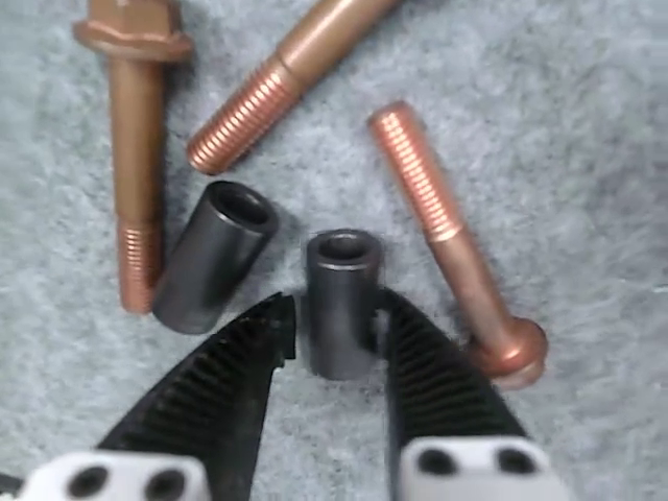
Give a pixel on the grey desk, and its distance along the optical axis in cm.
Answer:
[583, 158], 9.7 cm

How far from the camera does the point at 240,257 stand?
0.332ft

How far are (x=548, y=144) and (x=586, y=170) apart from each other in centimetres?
1.0

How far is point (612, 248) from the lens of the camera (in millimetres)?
107

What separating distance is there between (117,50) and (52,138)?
0.110 ft

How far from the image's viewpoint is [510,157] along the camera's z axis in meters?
0.098

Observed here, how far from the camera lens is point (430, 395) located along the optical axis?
9.5 centimetres

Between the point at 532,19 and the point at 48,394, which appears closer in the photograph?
the point at 532,19

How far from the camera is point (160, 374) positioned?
5.46 inches

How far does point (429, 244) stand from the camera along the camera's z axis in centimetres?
10.6

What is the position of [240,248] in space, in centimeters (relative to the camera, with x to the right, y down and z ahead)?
(-1.8, 0.1, 10.0)

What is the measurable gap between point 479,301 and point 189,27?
84 millimetres

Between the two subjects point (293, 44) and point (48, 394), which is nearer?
point (293, 44)

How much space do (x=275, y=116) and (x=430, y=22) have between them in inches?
1.34

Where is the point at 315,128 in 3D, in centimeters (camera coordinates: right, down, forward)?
(-0.2, -2.4, 9.9)

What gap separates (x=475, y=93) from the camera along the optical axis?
93 millimetres

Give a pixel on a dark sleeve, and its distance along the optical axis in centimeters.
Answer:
(342, 282), 10.6 centimeters

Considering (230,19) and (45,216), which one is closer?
(230,19)

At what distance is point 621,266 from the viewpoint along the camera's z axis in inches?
4.28
